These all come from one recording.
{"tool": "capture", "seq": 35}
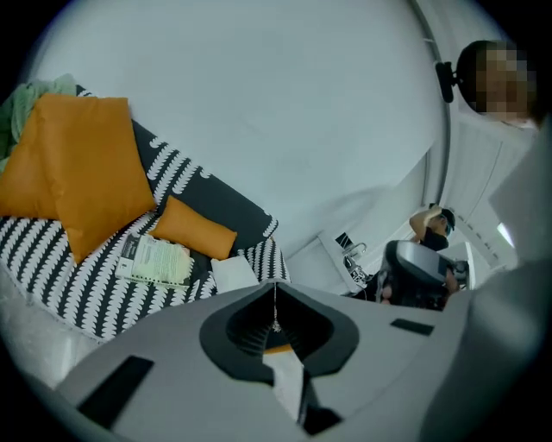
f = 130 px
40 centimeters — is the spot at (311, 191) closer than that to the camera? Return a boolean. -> false
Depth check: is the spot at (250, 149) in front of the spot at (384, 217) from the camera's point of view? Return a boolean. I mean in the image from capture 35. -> true
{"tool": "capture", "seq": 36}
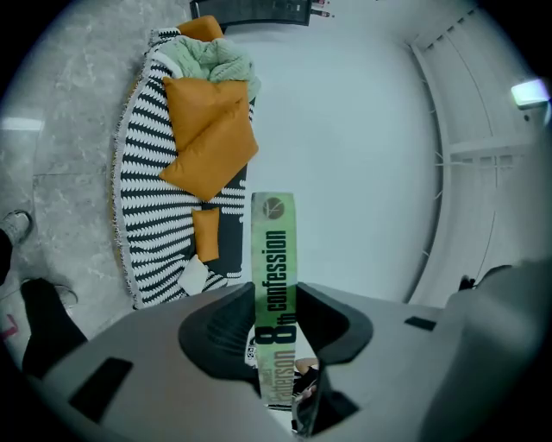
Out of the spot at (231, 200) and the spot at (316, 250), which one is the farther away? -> My answer is the spot at (316, 250).
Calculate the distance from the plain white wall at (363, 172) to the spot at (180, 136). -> Just about 125.8 centimeters.
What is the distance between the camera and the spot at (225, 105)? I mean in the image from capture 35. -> That's 42.4 centimeters.
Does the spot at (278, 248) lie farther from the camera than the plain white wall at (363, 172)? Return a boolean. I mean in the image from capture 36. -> false
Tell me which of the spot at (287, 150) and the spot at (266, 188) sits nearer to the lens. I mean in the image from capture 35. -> It's the spot at (287, 150).
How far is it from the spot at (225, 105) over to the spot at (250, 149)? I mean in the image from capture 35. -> It's about 23.1 centimeters.
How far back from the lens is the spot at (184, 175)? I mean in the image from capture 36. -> Looks like 51.9 centimeters.
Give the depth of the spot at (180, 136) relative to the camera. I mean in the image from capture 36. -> I'd say 45.6 centimeters.
